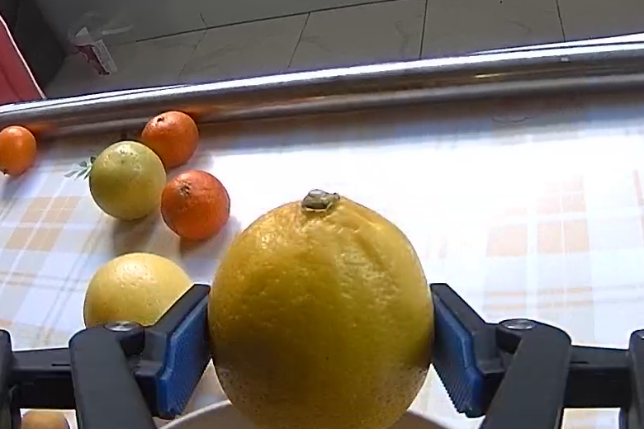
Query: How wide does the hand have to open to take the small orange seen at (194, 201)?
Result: Around 3.8 cm.
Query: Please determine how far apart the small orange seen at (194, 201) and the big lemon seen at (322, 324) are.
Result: Around 22.7 cm.
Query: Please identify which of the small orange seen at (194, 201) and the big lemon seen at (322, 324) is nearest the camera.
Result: The big lemon.
